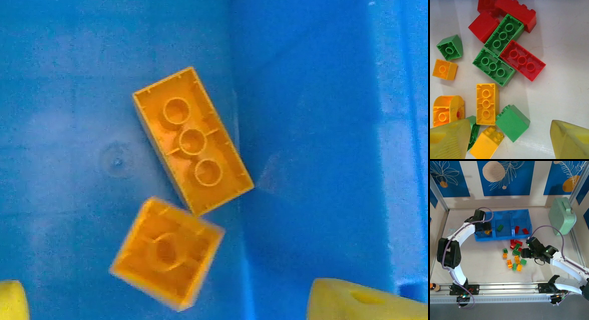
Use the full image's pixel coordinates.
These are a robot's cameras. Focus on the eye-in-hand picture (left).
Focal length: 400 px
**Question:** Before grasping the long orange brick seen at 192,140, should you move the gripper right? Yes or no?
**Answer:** Yes.

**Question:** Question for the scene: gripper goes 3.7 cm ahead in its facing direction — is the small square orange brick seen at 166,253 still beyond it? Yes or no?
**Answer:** Yes.

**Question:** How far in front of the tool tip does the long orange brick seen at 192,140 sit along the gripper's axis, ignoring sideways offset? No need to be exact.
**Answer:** Roughly 9 cm.

